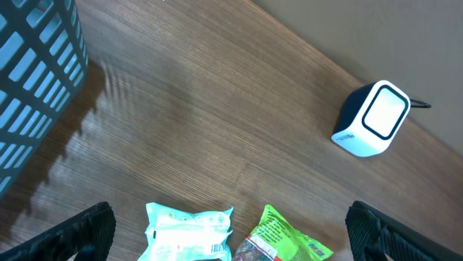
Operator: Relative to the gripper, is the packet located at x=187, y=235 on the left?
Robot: Yes.
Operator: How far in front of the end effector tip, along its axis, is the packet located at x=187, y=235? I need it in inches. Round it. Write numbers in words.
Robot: Six inches.
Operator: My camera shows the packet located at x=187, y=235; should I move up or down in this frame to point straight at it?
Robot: Down.
